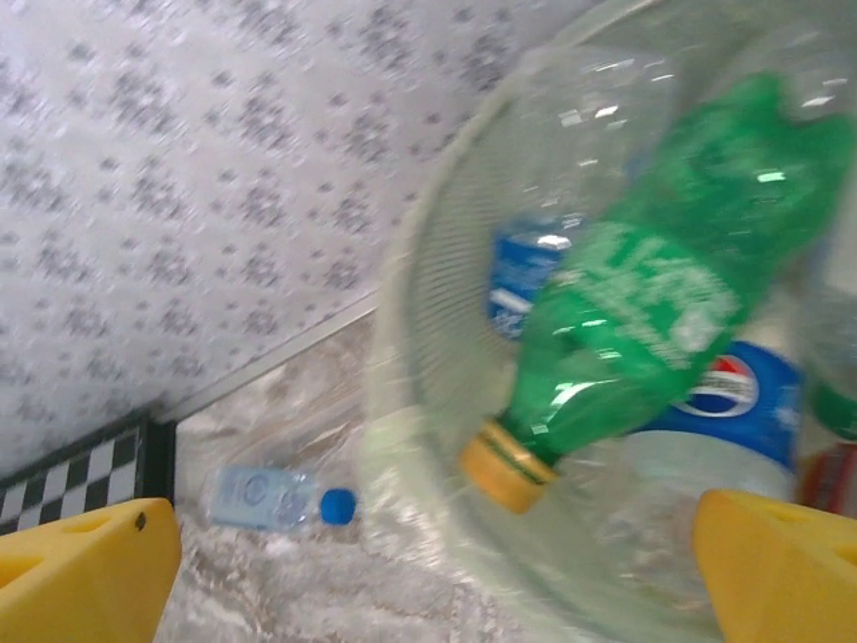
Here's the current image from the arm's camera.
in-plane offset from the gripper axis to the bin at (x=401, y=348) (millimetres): left 12, then down 21
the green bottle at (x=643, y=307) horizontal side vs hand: right
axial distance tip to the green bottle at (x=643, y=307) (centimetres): 7
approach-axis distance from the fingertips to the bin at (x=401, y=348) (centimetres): 10
